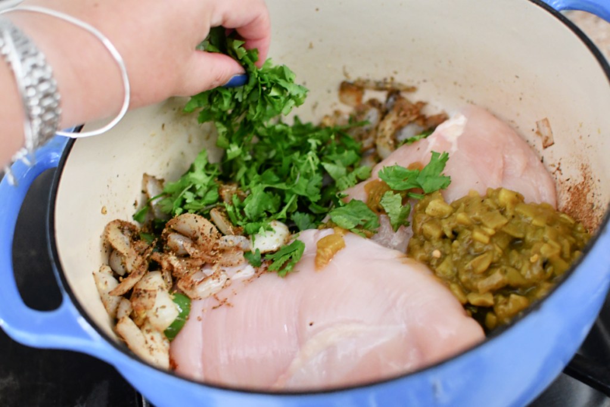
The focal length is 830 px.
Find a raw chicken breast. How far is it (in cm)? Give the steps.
Pixel: (324, 322)
Endpoints: (173, 344), (458, 305)
Apparent span = √((458 − 173)² + (344 − 305)²) = 288 px
Actual span ≈ 14.1 cm
Depth = focal length × actual span ÷ apparent span = 830 × 14.1 ÷ 288 = 40.6 cm
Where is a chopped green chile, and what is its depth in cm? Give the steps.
Pixel: (495, 250)
Endpoints: (413, 237), (572, 261)
Apparent span = √((572 − 413)² + (261 − 237)²) = 161 px
Actual span ≈ 7.9 cm
Depth = focal length × actual span ÷ apparent span = 830 × 7.9 ÷ 161 = 40.7 cm
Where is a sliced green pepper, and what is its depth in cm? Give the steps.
Pixel: (181, 316)
Endpoints: (171, 339), (184, 295)
Apparent span = √((184 − 171)² + (339 − 295)²) = 46 px
Actual span ≈ 2.4 cm
Depth = focal length × actual span ÷ apparent span = 830 × 2.4 ÷ 46 = 43.3 cm
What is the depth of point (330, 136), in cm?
52.6
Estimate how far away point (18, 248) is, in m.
0.499
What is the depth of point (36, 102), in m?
0.346
